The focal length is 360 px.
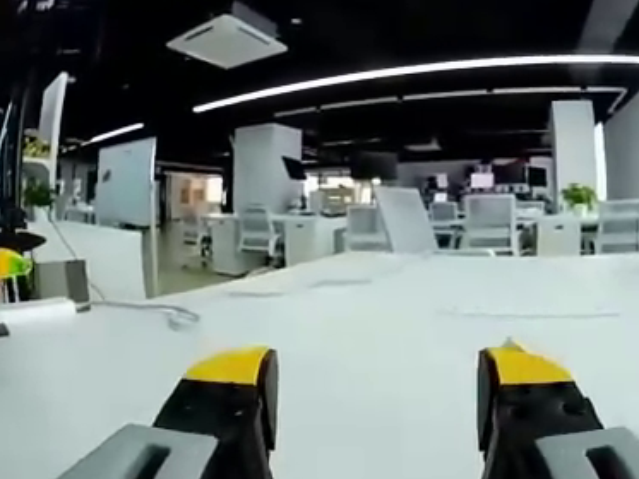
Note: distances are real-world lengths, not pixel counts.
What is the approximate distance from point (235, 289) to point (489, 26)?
3.488 m

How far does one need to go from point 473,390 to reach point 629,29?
418.1cm

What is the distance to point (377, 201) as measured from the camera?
145.9cm

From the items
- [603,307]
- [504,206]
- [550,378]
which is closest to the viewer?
[550,378]

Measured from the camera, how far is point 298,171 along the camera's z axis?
487.5 centimetres

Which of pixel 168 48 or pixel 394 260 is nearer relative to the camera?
pixel 394 260

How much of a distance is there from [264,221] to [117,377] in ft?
12.251

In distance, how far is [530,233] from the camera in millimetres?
2854

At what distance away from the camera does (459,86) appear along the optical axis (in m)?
4.328

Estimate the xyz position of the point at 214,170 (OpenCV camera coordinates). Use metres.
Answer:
(-1.672, -1.044, 5.478)

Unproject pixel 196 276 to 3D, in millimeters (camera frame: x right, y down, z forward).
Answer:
(-1537, 485, 4310)

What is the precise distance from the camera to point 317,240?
3.780 m

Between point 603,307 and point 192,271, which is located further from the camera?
point 192,271

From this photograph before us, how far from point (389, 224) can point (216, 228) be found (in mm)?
3320

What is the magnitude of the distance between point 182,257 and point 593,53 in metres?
5.764

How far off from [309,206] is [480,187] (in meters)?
2.481

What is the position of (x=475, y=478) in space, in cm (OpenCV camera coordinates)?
(8.7, 15.4, 17.4)

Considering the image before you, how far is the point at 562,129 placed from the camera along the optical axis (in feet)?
14.274

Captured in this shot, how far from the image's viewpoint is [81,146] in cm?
470.1

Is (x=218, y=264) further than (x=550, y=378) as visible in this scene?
Yes

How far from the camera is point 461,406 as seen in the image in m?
0.266

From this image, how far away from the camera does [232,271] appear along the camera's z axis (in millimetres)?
4343

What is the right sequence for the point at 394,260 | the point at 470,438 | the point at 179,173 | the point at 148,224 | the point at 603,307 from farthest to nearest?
the point at 179,173, the point at 148,224, the point at 394,260, the point at 603,307, the point at 470,438
